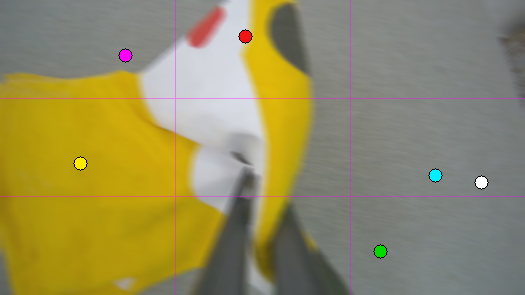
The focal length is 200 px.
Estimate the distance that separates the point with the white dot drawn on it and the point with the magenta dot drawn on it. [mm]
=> 346 mm
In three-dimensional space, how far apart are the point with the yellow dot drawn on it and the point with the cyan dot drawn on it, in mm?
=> 293 mm
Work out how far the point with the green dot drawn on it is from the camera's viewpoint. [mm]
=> 165 mm
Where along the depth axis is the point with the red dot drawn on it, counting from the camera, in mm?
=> 67 mm
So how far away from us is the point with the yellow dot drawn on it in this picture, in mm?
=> 146 mm
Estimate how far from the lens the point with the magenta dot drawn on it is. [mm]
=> 175 mm
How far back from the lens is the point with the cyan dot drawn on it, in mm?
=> 178 mm
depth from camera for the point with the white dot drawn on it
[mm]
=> 181 mm
